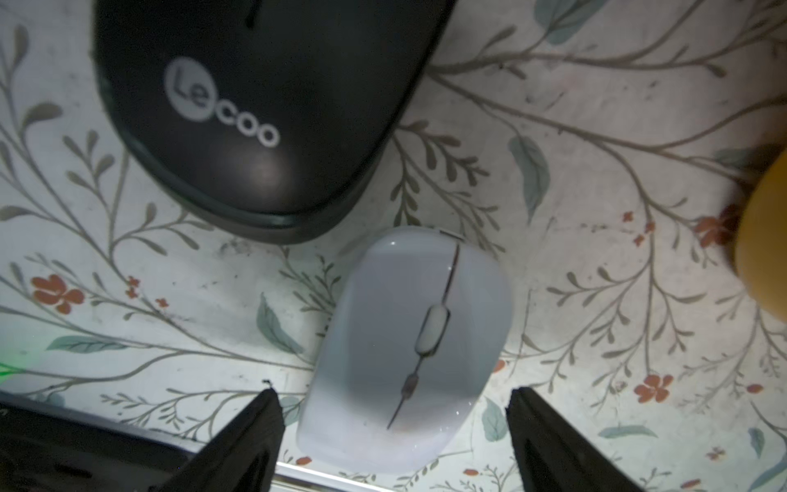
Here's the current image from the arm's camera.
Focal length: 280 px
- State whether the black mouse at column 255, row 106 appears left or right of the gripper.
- left
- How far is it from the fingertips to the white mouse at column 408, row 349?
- 1 in
